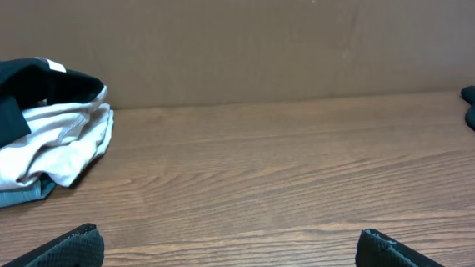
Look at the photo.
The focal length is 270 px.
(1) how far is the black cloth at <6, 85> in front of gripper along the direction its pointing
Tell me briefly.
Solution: The black cloth at <6, 85> is 251 millimeters ahead.
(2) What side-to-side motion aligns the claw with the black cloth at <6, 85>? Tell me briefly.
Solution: My estimate is 272 millimeters to the left.
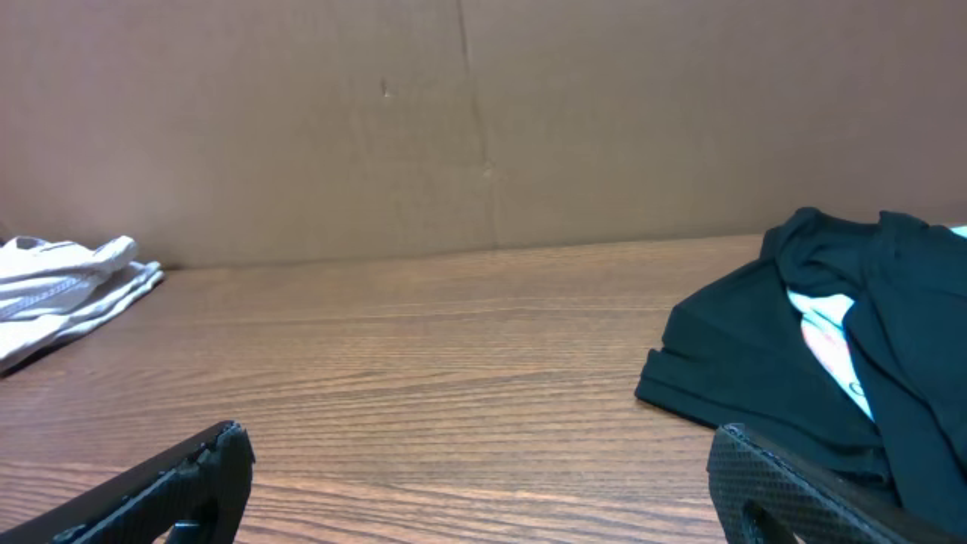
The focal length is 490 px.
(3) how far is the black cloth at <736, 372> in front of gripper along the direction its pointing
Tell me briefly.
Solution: The black cloth at <736, 372> is 224 millimeters ahead.
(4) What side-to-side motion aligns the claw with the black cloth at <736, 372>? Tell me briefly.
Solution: My estimate is 188 millimeters to the right.
